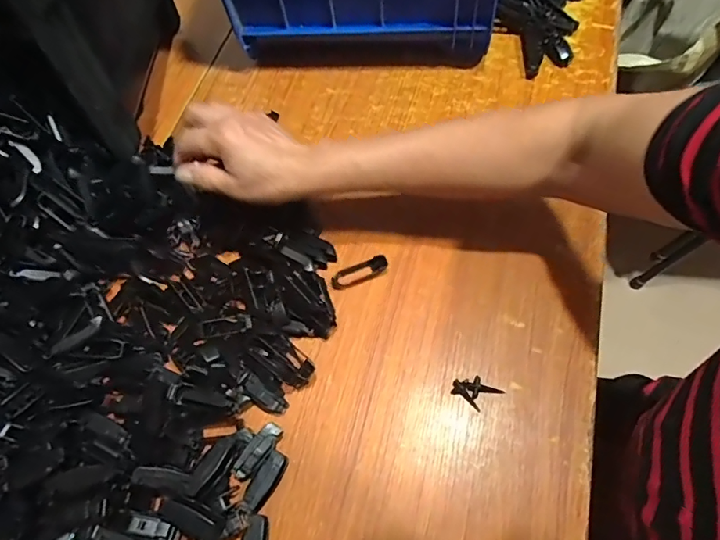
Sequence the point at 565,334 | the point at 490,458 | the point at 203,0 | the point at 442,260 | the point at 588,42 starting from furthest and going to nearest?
1. the point at 203,0
2. the point at 588,42
3. the point at 442,260
4. the point at 565,334
5. the point at 490,458

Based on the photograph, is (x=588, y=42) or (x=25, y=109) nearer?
(x=25, y=109)

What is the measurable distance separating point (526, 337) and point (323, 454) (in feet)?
0.670

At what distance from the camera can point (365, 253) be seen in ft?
1.553

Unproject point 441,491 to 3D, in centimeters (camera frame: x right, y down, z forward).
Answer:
(6.4, 17.5, 36.6)

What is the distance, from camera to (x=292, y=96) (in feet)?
1.896

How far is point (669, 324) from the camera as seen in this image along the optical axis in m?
0.994

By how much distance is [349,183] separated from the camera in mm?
397

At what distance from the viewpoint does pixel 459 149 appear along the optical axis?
37.5 cm

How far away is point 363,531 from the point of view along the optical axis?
36.1 cm

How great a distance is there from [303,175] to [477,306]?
0.651ft

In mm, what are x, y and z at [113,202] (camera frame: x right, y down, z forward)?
(-241, -67, 457)

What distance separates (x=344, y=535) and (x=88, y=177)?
15.63 inches

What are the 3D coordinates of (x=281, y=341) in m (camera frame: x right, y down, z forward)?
(-0.069, 0.063, 0.410)

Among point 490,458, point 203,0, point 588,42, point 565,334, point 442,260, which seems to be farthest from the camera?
point 203,0

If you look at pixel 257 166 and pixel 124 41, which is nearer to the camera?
pixel 257 166

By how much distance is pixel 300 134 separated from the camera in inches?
21.59

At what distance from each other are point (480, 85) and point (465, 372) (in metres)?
0.346

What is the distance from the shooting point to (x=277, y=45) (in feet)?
1.980

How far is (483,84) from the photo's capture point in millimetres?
558

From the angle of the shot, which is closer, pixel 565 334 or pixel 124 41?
pixel 565 334

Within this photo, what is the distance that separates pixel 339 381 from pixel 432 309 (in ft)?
0.358

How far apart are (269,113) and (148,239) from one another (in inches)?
8.40
